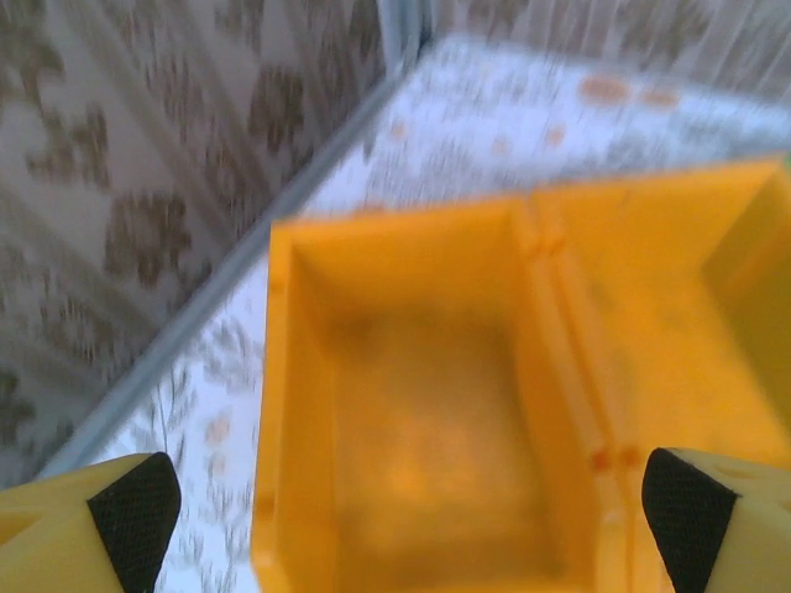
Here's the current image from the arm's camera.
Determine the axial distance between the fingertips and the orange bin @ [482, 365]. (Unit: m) 0.151 metres
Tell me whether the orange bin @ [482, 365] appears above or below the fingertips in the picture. above
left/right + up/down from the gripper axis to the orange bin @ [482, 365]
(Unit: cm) right 4.3 centimetres, down 7.6 centimetres
